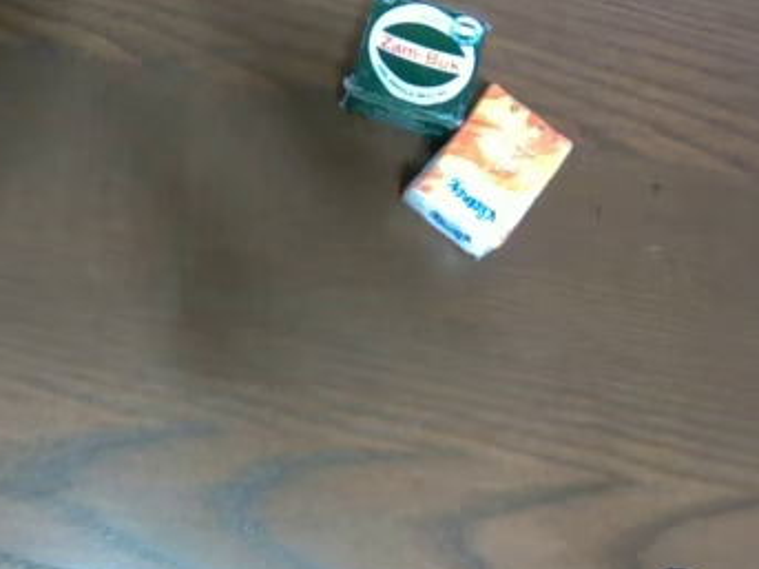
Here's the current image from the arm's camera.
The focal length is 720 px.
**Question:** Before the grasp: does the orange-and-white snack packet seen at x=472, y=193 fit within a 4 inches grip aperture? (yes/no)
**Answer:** Yes.

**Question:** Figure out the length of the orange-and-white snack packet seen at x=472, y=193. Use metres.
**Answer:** Approx. 0.074 metres.

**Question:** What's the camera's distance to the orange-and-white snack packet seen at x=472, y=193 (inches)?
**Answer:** Approx. 13.9 inches.

